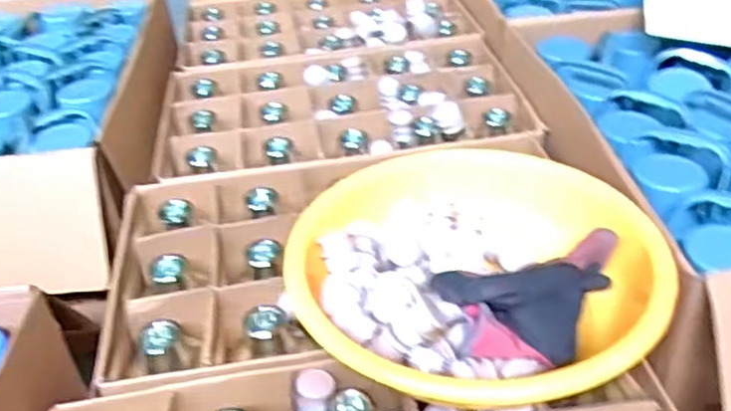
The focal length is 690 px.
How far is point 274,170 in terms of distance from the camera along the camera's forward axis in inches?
38.54

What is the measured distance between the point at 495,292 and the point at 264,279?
30.6cm

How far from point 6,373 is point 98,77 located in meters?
0.668

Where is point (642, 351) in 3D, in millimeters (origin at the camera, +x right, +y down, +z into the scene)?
(232, 122, 576)

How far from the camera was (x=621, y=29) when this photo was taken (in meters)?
1.132

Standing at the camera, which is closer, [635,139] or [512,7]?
[635,139]

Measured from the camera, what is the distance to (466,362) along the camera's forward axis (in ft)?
2.032

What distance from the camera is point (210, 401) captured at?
69.0 centimetres

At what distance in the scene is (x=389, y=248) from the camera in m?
0.762

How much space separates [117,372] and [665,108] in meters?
0.789

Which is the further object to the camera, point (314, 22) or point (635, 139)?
point (314, 22)

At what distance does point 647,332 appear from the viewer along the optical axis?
1.930 feet

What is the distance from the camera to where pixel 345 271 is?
714 millimetres

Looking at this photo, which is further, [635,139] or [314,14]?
[314,14]

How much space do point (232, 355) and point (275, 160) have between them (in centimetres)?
33.6

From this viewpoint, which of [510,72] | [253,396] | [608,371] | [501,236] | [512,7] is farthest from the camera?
[512,7]

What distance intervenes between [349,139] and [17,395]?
58.3 centimetres

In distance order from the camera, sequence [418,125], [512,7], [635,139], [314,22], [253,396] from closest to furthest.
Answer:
[253,396] < [635,139] < [418,125] < [512,7] < [314,22]

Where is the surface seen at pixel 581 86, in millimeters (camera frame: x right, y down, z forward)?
(327, -181, 1044)

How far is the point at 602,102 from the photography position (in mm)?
1019

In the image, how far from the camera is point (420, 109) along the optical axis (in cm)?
108.8

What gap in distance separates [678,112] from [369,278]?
517mm

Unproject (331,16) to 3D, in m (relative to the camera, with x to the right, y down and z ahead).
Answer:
(-0.071, -0.399, 1.456)
